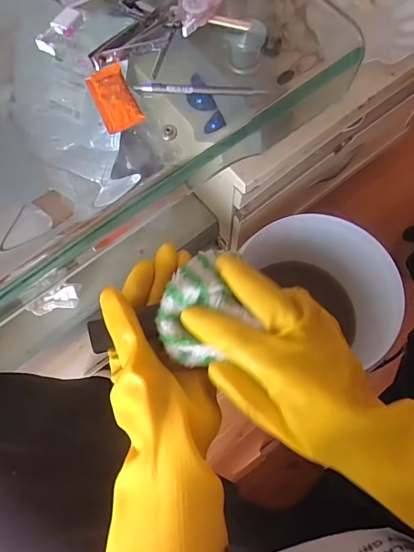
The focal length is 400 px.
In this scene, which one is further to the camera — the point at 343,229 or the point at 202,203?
the point at 202,203

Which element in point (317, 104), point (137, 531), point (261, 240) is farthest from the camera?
point (261, 240)

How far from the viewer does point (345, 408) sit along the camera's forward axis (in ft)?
0.886

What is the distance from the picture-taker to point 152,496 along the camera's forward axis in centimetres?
27.1

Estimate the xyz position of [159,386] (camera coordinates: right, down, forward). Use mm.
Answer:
(-34, 78, 283)

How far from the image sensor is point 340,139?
2.156ft

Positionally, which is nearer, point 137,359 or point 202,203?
point 137,359

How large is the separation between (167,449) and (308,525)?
0.277 metres

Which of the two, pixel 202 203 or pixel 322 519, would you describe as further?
pixel 202 203

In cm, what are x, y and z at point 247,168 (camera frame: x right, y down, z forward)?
(5.4, -14.4, 53.4)

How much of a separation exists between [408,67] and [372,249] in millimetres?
268

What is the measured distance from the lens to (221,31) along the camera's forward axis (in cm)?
45.3

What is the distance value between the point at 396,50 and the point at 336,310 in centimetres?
46.0

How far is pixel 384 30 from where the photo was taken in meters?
0.612

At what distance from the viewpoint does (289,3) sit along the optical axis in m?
0.557

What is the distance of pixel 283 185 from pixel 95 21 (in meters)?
0.372

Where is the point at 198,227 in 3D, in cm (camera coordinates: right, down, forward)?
(-1.5, -9.1, 75.2)

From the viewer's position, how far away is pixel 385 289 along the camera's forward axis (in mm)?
618

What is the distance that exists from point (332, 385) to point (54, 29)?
0.444 m

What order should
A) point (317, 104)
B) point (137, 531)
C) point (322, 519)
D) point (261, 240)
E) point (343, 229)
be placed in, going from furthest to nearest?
point (261, 240) > point (343, 229) > point (317, 104) > point (322, 519) > point (137, 531)

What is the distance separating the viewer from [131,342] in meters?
0.285

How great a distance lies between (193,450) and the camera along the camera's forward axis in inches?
10.76

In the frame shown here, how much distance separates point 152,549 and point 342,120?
556 mm
